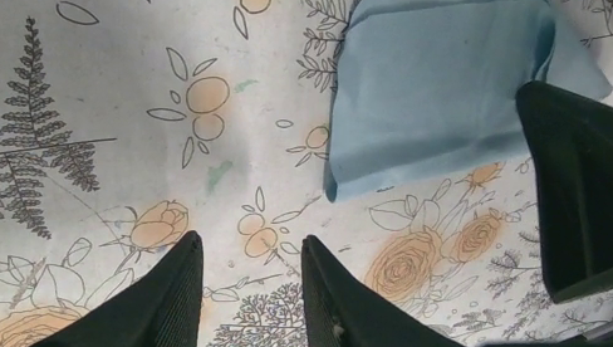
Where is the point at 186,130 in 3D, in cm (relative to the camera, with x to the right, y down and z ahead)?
(-3.5, -1.2, 15.3)

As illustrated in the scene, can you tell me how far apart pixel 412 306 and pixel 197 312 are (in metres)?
0.15

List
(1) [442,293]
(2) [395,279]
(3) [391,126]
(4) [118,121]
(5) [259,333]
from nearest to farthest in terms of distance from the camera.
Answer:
1. (4) [118,121]
2. (3) [391,126]
3. (5) [259,333]
4. (2) [395,279]
5. (1) [442,293]

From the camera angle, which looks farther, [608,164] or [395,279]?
[395,279]

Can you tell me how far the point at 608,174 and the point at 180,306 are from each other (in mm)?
137

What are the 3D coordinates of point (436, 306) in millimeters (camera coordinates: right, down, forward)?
(62, 64, 267)

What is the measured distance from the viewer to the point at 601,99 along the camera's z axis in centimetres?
24.9

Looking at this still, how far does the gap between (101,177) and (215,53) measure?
0.154ft

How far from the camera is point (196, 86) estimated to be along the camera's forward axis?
14.8 cm

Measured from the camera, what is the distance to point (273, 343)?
22.0 centimetres

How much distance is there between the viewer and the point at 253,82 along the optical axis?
156 mm

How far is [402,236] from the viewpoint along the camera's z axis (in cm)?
22.7

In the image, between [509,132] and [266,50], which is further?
[509,132]

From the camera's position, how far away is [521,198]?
0.26m

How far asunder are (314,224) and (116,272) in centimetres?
7.2

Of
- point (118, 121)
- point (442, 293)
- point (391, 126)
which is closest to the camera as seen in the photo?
point (118, 121)

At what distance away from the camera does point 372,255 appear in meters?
0.22

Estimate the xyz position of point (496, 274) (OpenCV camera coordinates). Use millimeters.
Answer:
(96, 51, 281)

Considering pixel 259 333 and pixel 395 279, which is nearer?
pixel 259 333

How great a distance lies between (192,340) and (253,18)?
0.279ft

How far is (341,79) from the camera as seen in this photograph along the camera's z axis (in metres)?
0.17

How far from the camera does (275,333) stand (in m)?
0.22

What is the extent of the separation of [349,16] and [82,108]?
0.08 m
